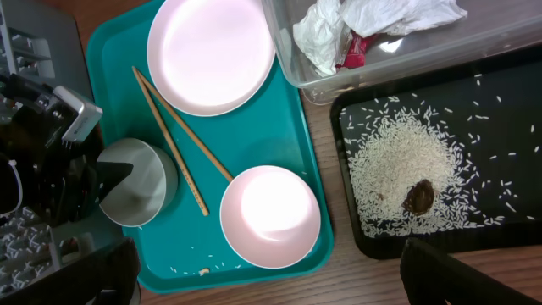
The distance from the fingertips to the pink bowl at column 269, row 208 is 261 millimetres.
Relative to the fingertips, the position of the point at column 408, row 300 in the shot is lower.
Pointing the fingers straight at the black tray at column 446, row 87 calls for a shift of 198 millimetres to the right and 9 millimetres up.
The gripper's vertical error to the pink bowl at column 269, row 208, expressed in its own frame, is 143 millimetres down.
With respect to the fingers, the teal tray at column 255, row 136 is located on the left.
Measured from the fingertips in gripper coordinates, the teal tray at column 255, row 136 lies 20 millimetres to the left, 63 millimetres down and 269 millimetres forward.
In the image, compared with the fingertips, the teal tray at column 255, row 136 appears higher.
